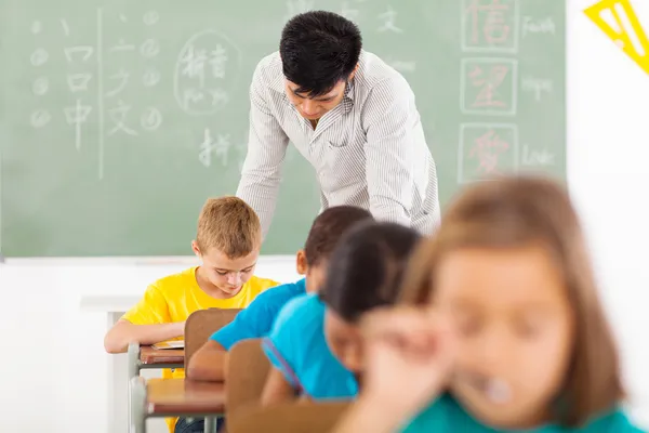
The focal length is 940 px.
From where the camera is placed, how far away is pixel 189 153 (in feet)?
13.8

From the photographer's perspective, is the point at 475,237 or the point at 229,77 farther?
the point at 229,77

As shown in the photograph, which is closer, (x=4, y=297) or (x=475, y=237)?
(x=475, y=237)

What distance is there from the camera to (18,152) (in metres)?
4.05

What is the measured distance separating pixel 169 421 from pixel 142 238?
0.97 m

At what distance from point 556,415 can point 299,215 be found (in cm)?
342

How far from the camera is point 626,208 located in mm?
4691

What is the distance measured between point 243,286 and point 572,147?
2.06 m

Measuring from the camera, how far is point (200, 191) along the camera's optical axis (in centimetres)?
421

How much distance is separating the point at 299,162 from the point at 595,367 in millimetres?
3481

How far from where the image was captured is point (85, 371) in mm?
4207

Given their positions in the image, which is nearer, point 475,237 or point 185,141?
point 475,237

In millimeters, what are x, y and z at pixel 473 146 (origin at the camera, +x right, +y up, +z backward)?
(706, 331, -4449)

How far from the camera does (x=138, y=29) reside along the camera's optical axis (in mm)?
4137

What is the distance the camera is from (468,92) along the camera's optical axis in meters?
4.45

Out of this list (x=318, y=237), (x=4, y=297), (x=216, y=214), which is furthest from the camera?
(x=4, y=297)

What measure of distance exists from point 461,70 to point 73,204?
189 centimetres

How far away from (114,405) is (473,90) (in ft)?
7.28

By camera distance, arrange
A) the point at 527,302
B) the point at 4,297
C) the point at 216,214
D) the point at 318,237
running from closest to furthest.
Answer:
the point at 527,302 < the point at 318,237 < the point at 216,214 < the point at 4,297

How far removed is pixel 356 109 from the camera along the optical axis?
9.42 feet

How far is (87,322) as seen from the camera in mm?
4180

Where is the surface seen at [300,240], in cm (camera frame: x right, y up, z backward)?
(-11, -11, -429)

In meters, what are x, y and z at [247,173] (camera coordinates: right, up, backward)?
(-0.28, 0.15, -3.38)
